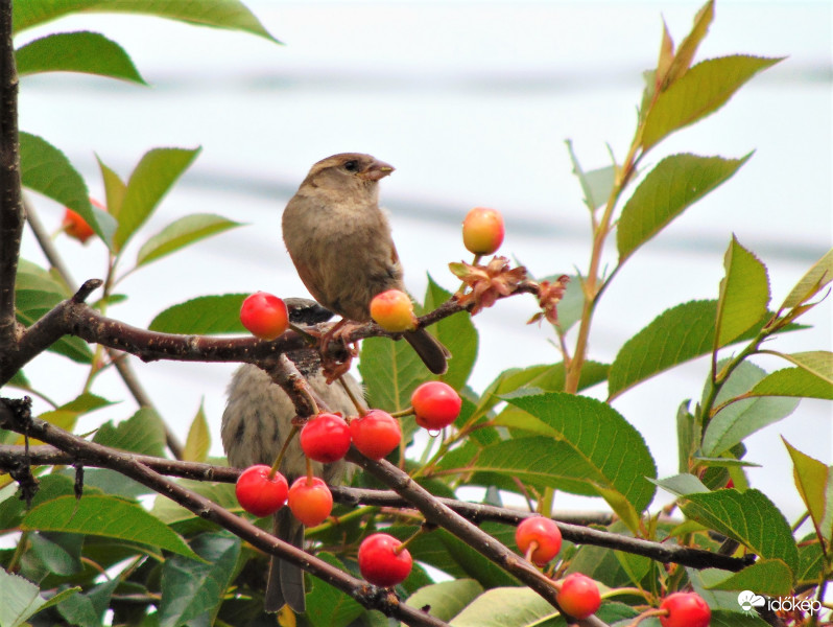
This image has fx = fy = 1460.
Any idea how wide the red cherry near (383,560) is? (Unit: centimetres) Reply in plain English. -> The breadth of the red cherry near (383,560) is about 2.2 centimetres.
Estimate the actual length of the serrated leaf near (668,343). (Unit: centimetres) Reply in plain English. -> The estimated length of the serrated leaf near (668,343) is 9.6 centimetres.
Need depth of the red cherry near (383,560) from the camera. (Unit: centimetres) Reply in plain English. -> The camera is separated from the red cherry near (383,560) by 57.3 centimetres.
Estimate, in the real 3D scene, the distance from the red cherry near (383,560) to the serrated leaf near (668,343). (Unit: centimetres) Reply in plain English. -> The vector from the red cherry near (383,560) to the serrated leaf near (668,343) has a length of 21.2 centimetres.
